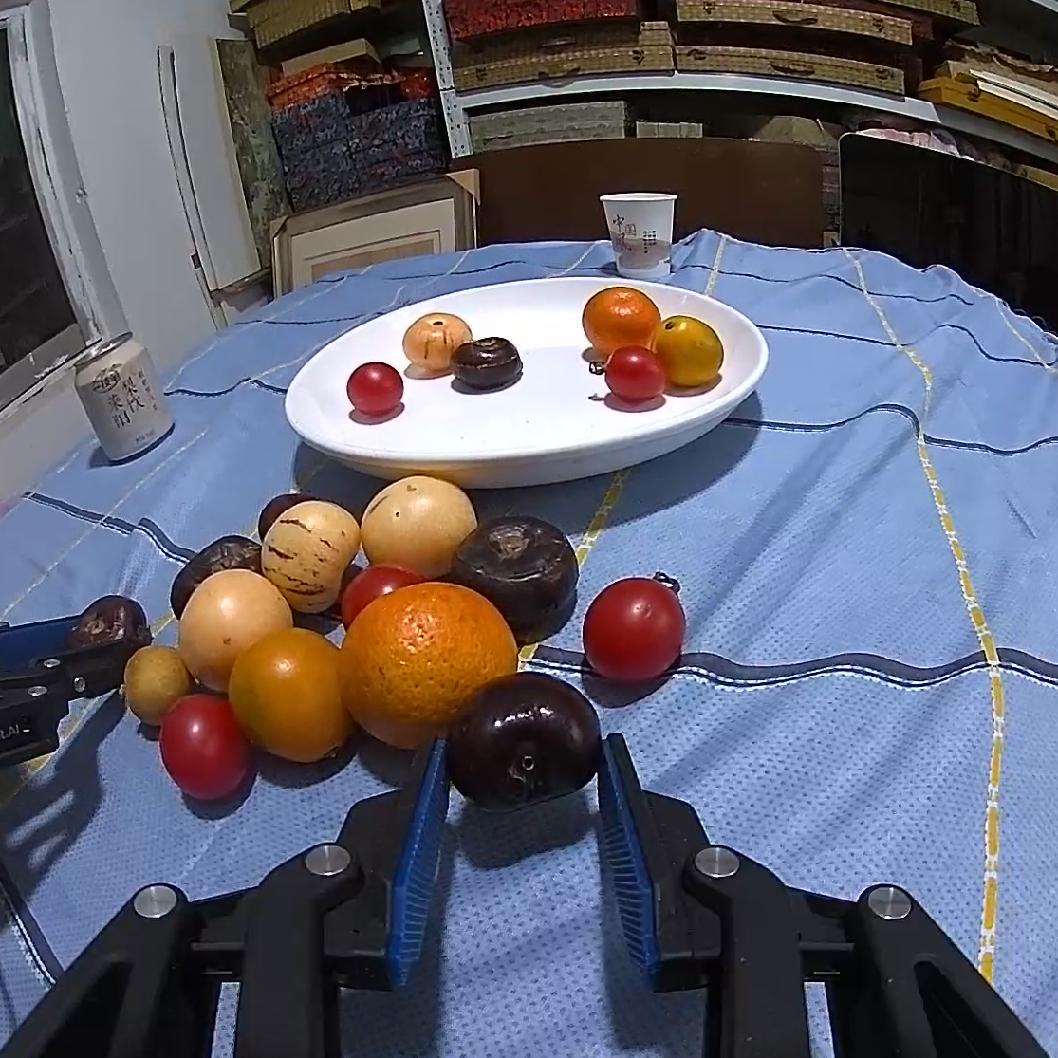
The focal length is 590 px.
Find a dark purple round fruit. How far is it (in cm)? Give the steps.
Location: (524, 738)
Edge pixels: (446, 756), (599, 721)
Size in the image = sqrt((599 - 446)^2 + (756 - 721)^2) = 157 px
Physical size: about 3.2 cm
Depth = focal length * physical size / size in the image = 590 * 3.2 / 157 = 12.0 cm
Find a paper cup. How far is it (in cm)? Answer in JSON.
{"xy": [638, 233], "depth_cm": 45.8}
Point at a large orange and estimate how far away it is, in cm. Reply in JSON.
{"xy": [429, 665], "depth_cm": 13.4}
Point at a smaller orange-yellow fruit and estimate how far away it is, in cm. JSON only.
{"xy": [289, 694], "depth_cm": 14.4}
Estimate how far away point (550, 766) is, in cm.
11.2
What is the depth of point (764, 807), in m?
0.131
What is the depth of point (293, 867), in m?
0.072
